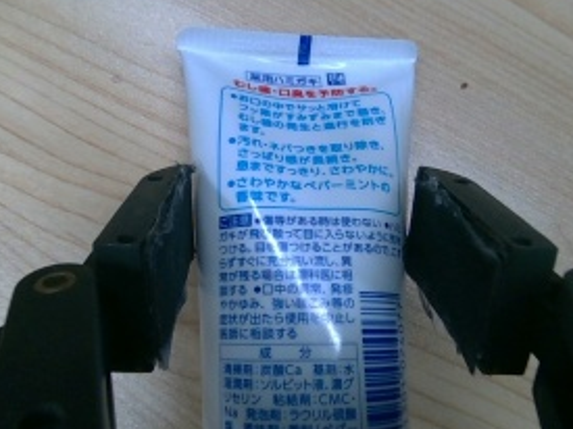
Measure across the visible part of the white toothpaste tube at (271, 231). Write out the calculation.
Real size ≈ 4.3 cm
Endpoints: (196, 231), (403, 231)
Size in the image = 403 − 196 = 207 px
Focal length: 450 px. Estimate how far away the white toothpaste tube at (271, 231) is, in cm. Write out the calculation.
Depth = focal length × real size ÷ size in the image = 450 × 4.3 ÷ 207 = 9.3 cm
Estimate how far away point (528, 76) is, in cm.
12.9
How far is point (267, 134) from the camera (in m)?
0.10
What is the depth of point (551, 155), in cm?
12.6
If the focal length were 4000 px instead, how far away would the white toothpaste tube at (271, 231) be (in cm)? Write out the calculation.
Depth = focal length × real size ÷ size in the image = 4000 × 4.3 ÷ 207 = 83.1 cm
